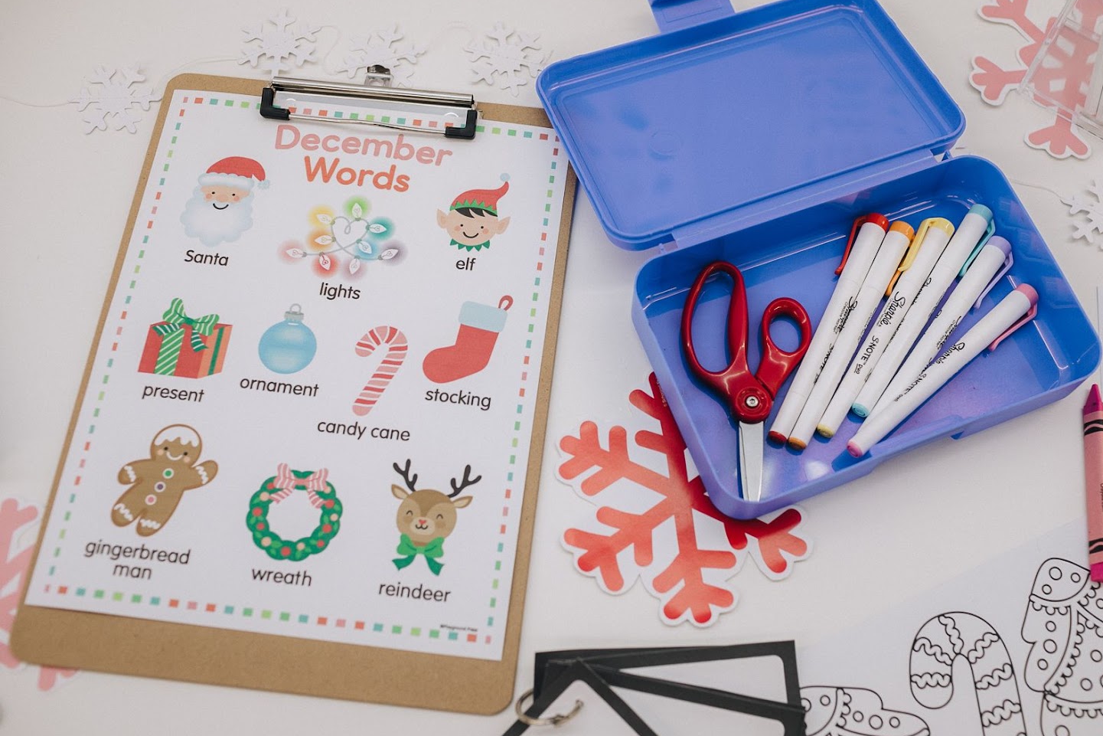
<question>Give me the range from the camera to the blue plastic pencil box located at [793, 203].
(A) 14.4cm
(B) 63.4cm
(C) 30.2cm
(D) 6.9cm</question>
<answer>B</answer>
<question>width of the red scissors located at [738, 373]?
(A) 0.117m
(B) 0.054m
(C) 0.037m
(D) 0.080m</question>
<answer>B</answer>
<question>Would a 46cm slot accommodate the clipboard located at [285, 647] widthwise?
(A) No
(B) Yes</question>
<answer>B</answer>
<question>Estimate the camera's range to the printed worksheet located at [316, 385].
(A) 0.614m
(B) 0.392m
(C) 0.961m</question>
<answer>A</answer>
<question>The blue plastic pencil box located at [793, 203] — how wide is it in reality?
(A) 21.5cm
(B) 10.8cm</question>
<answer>A</answer>
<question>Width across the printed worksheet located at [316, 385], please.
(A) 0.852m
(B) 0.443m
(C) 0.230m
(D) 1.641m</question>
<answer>C</answer>
